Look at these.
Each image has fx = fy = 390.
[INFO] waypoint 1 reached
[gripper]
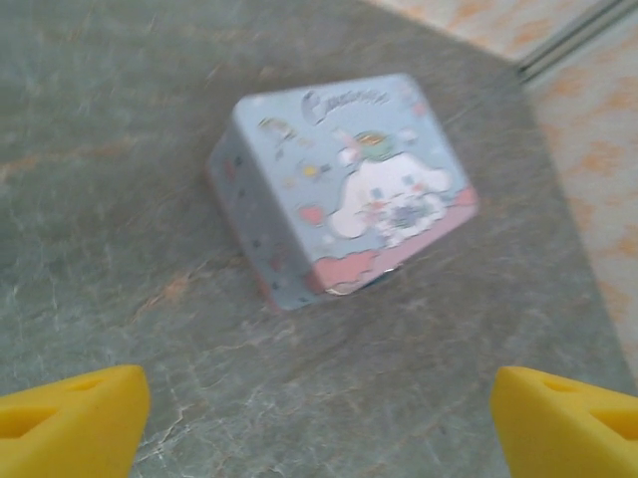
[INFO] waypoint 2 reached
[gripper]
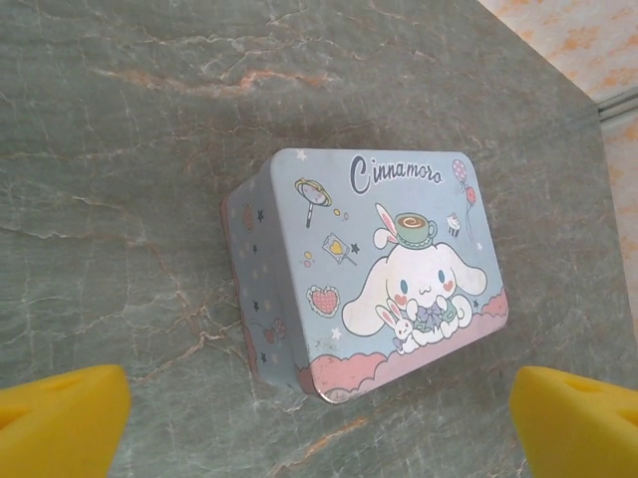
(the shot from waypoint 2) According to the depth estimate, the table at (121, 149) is 0.225 m from the camera.
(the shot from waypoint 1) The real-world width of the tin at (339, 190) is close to 0.130 m.
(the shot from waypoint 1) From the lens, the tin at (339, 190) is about 0.241 m away.
